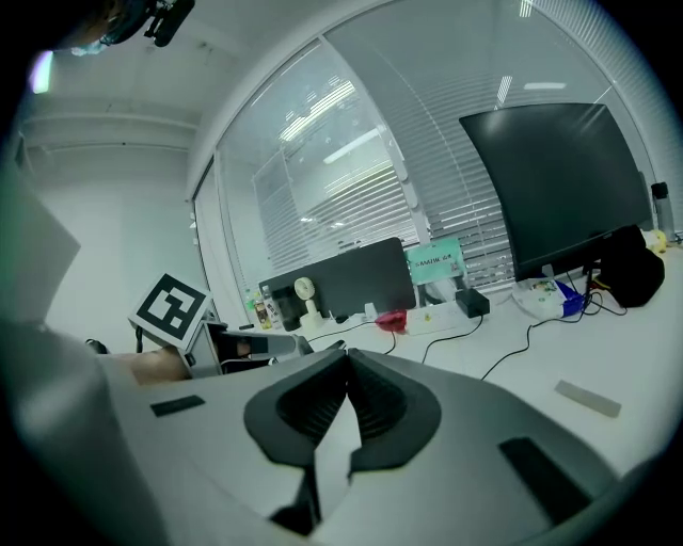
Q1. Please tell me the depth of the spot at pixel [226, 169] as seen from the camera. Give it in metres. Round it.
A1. Approx. 1.00 metres

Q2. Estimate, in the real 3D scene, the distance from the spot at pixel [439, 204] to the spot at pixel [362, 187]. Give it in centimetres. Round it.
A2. Approx. 28 centimetres

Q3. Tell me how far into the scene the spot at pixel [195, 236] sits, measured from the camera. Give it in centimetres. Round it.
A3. Approx. 152 centimetres

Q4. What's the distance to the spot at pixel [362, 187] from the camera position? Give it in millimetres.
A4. Approx. 556 millimetres

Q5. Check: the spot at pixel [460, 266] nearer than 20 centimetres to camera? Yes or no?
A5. No

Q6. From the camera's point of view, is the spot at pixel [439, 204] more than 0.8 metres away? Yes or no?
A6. No

